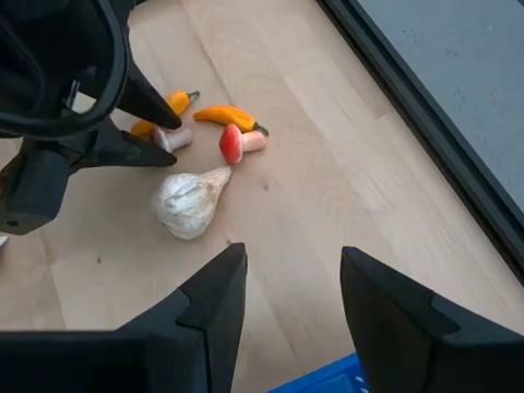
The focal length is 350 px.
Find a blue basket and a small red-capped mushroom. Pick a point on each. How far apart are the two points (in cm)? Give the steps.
Blue basket: pixel (338, 378), depth ≈ 18.7 cm
Small red-capped mushroom: pixel (236, 142), depth ≈ 26.2 cm
Gap in the image plane ≈ 15.0 cm
Depth gap = 26.2 - 18.7 = 7.5 cm
Distance = √(gap in the image plane² + depth gap²) = √(15.0² + 7.5²) = 16.8 cm
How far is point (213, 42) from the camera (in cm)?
32.4
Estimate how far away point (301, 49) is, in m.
0.31
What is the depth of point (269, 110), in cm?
29.6
